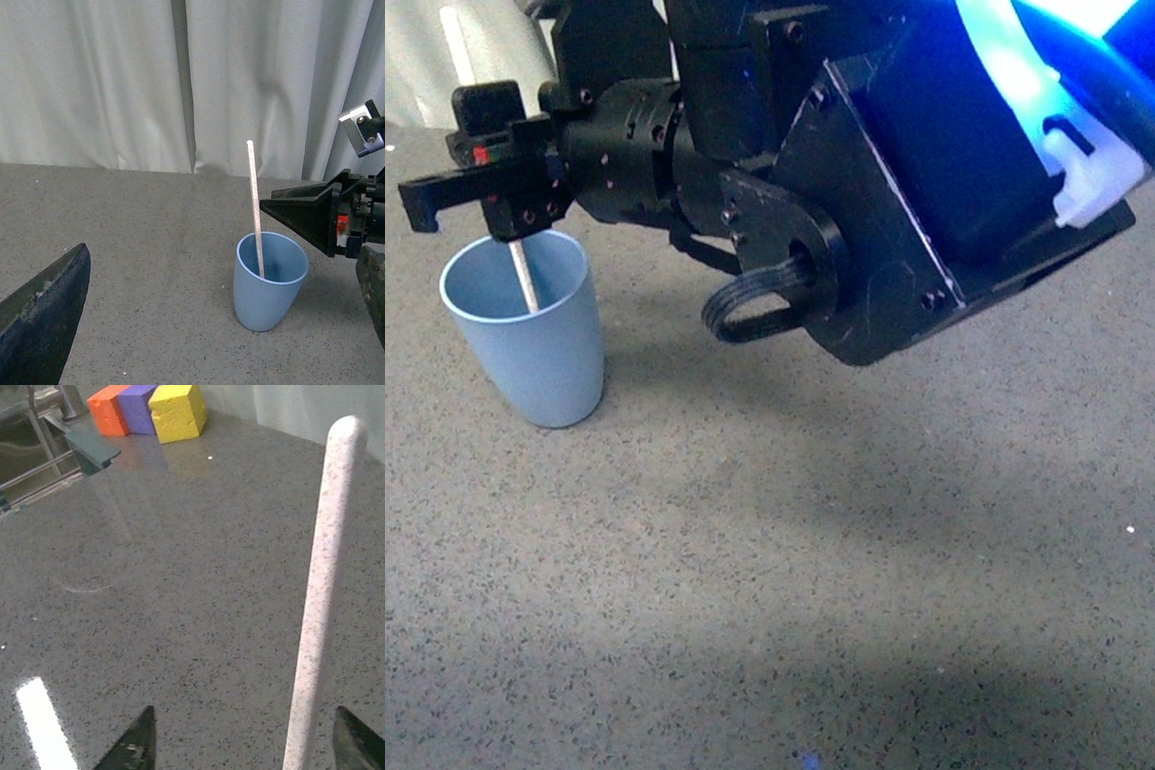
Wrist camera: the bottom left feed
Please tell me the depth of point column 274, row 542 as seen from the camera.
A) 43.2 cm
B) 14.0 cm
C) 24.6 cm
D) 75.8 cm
A) 43.2 cm

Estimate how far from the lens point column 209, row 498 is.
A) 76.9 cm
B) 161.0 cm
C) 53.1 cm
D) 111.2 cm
C) 53.1 cm

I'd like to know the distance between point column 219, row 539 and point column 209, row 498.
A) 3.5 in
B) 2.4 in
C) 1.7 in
A) 3.5 in

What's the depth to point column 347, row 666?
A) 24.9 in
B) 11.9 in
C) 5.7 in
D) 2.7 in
B) 11.9 in

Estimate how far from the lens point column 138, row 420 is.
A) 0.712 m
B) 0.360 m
A) 0.712 m

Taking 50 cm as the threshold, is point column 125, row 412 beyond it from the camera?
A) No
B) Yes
B) Yes

